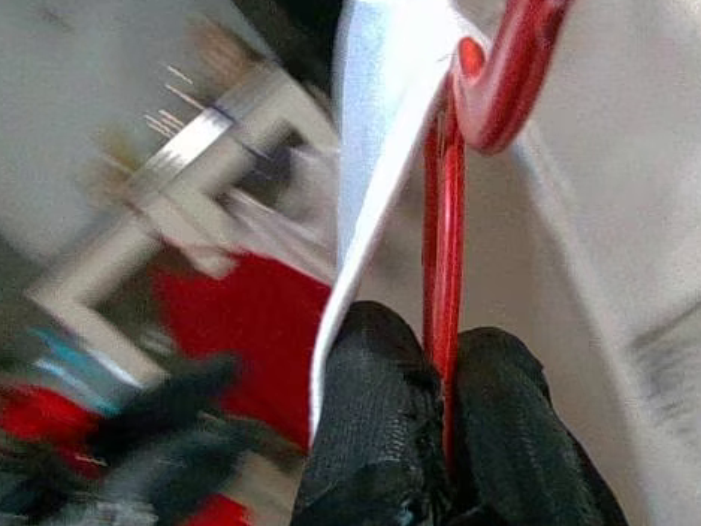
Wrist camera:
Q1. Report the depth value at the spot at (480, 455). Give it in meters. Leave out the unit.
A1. 0.062

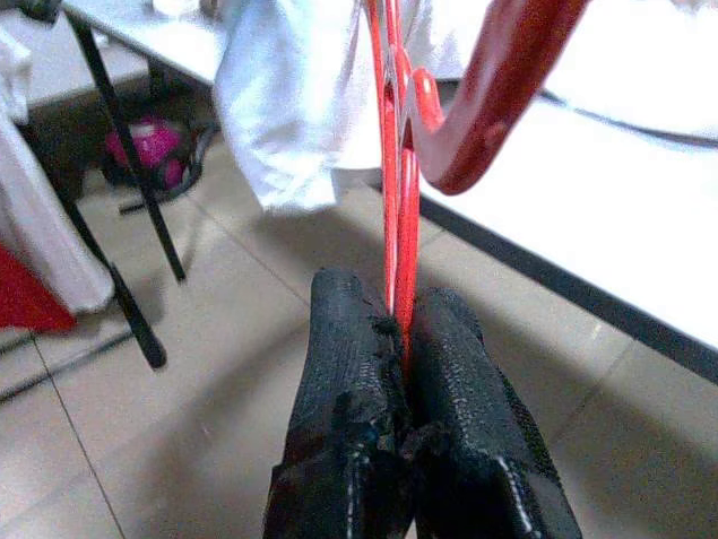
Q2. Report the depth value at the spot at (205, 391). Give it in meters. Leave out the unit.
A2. 0.935

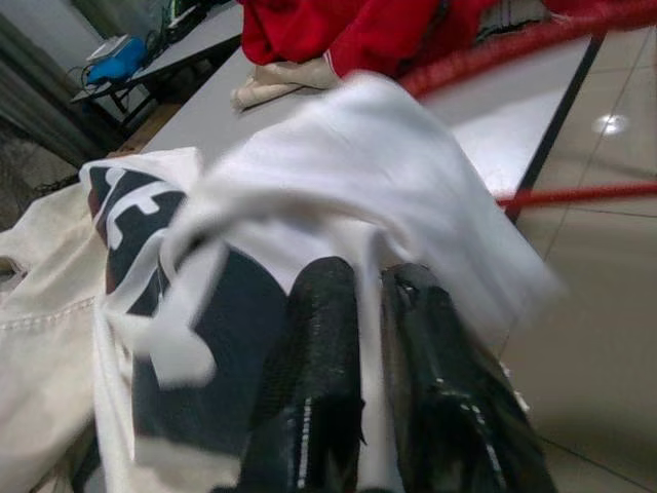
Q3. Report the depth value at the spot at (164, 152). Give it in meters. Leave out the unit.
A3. 0.381

